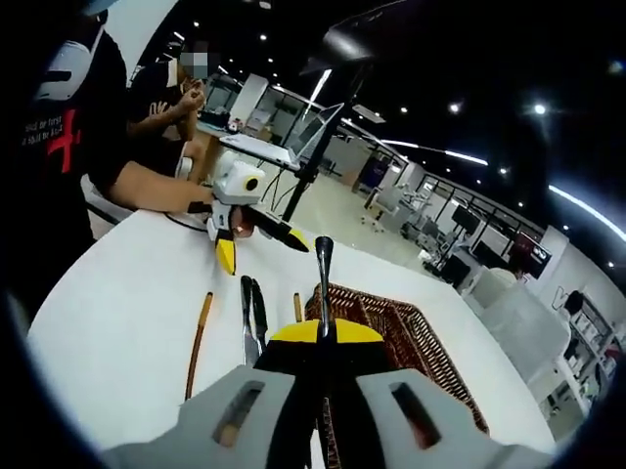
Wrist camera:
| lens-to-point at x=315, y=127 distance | 63.9 cm |
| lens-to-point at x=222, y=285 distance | 28.3 cm |
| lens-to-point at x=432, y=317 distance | 49.9 cm |
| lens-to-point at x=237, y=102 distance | 443.7 cm |
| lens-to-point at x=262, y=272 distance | 36.1 cm |
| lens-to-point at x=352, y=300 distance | 35.7 cm |
